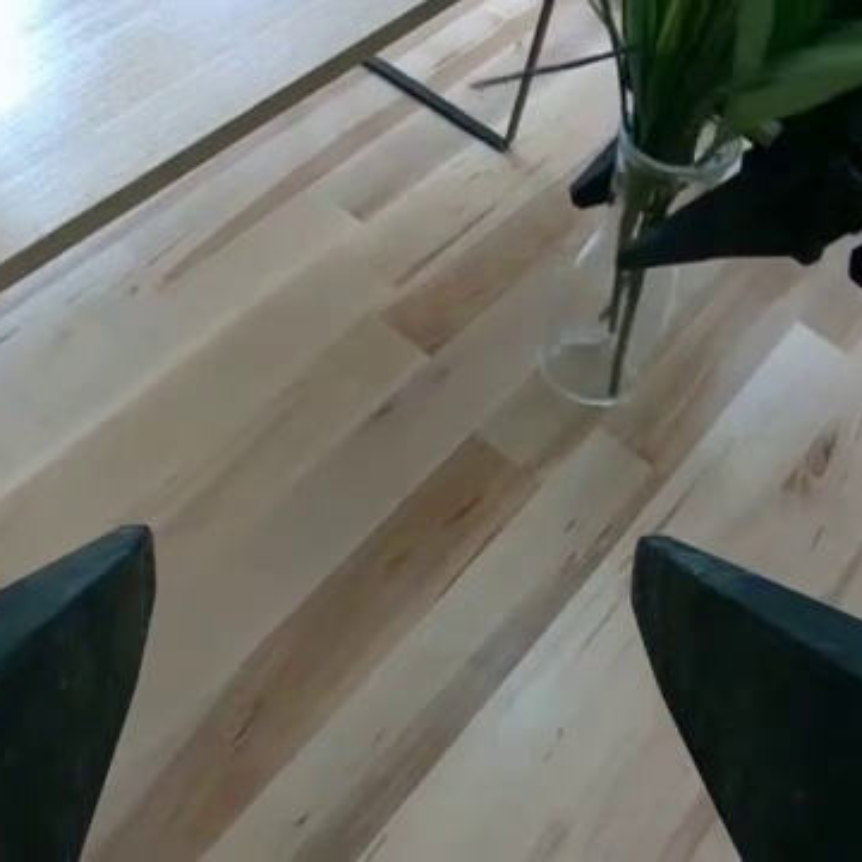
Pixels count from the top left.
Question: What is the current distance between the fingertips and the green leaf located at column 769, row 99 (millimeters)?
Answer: 232 millimeters.

